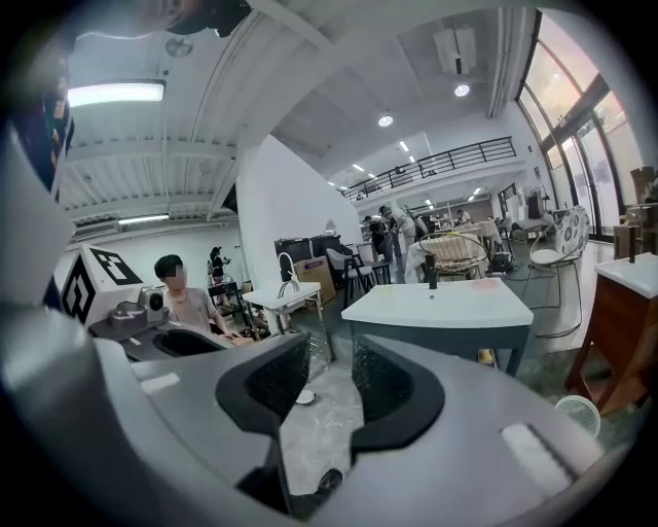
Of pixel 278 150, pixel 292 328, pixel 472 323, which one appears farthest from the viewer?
pixel 278 150

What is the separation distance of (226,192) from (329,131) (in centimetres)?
431.6

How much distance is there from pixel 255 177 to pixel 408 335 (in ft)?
6.965

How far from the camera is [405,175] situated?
5.454m

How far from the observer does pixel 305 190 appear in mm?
3449

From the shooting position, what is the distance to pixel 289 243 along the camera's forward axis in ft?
7.114

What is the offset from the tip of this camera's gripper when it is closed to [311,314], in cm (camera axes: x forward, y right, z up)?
(176.5, -28.6, -66.9)

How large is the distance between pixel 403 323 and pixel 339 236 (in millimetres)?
2644

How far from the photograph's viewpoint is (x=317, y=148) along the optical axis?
5344mm

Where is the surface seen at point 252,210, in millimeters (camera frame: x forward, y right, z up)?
(1643, -958, 549)

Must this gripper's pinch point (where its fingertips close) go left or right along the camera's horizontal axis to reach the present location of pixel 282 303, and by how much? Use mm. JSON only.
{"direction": "left", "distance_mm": 380}

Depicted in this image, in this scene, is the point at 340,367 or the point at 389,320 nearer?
the point at 389,320

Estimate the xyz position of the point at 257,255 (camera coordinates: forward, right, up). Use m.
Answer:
(1.658, -0.877, 0.018)

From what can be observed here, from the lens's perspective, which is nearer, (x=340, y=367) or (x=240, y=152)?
(x=340, y=367)

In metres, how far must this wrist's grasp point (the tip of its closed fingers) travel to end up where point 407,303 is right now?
0.641

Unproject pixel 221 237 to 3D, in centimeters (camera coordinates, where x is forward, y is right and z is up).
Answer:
(393.6, -331.5, 59.1)

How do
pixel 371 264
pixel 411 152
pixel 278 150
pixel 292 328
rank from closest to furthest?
pixel 292 328
pixel 371 264
pixel 278 150
pixel 411 152

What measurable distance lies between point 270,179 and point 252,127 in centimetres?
131.6

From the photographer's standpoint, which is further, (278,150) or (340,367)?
(278,150)

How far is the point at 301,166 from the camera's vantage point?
136.54 inches

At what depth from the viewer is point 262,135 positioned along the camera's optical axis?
151.8 centimetres

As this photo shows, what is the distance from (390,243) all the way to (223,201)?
3533 mm

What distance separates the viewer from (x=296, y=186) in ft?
10.561

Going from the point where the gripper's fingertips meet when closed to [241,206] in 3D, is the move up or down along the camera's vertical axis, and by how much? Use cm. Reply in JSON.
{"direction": "up", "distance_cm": 71.0}

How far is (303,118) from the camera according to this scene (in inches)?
160.61

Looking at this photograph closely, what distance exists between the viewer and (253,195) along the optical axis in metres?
1.644

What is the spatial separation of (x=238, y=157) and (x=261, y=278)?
1676mm
